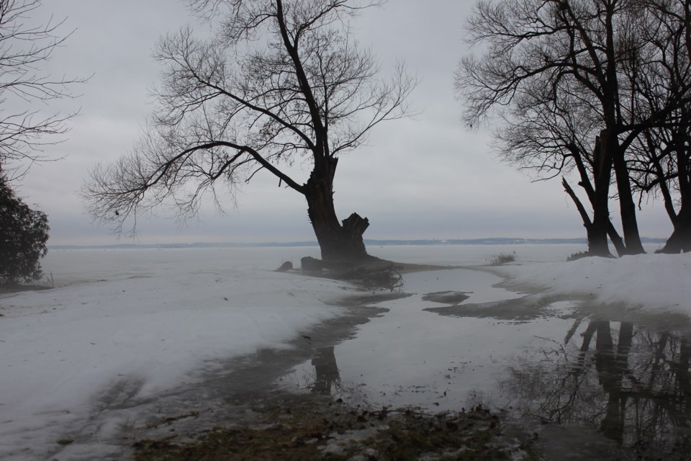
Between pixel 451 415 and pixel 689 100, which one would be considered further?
pixel 689 100

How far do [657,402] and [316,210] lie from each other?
49.9 ft

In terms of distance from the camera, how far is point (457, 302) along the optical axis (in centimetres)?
1070

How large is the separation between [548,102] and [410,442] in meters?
18.9

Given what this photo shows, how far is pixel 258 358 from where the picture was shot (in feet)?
20.0

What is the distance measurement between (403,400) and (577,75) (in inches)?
635

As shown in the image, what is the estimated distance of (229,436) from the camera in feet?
11.5

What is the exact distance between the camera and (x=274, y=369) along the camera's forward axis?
567 cm

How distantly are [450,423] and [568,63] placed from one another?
16.4 meters

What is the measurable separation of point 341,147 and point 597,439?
55.1 ft

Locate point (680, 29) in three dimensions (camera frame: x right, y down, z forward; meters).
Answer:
(11.04, -6.61, 15.27)

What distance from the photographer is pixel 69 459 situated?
3.16m

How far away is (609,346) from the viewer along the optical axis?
6.14m

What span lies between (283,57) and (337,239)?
7.40 meters

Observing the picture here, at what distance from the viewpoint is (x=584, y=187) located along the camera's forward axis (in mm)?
18922

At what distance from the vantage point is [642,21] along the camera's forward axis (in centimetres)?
1570

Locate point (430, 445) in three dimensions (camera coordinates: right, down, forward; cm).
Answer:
(60, 151, 325)

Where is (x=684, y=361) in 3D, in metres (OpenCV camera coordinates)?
(3.85, 1.49, 5.25)

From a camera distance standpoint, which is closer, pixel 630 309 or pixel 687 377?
pixel 687 377

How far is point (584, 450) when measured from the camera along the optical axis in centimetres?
313

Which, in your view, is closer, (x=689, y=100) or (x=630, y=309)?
(x=630, y=309)

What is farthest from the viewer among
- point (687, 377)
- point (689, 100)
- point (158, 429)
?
point (689, 100)

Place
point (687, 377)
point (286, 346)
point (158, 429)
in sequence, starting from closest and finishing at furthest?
point (158, 429), point (687, 377), point (286, 346)
